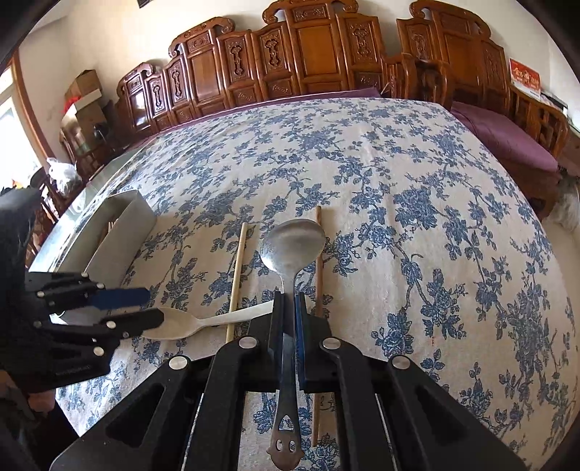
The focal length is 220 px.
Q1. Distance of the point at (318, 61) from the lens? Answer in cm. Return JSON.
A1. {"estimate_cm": 87}

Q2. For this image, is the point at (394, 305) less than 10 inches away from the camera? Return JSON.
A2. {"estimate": true}

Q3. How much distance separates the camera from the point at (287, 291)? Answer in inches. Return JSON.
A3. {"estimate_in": 5}

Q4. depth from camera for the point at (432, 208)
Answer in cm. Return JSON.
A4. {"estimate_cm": 20}

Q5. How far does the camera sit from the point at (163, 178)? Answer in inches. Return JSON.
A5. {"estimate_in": 15}

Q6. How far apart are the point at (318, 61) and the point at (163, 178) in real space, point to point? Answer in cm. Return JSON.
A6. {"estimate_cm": 105}

